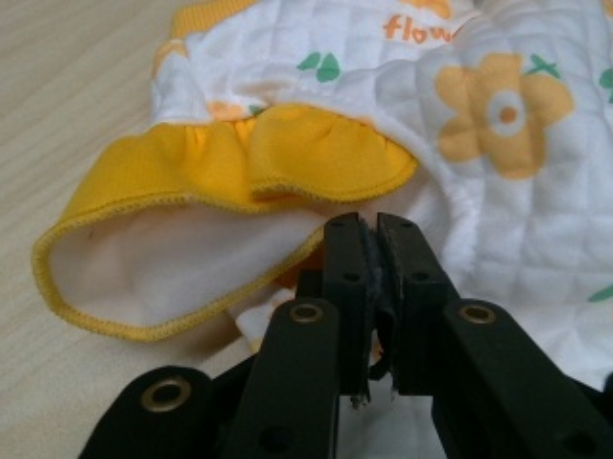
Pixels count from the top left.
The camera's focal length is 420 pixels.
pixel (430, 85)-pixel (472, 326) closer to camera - Pixel (472, 326)
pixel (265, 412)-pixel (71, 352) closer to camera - Pixel (265, 412)
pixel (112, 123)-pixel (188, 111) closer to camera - Pixel (188, 111)
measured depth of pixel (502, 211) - 10 cm
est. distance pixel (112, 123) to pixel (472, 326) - 13 cm
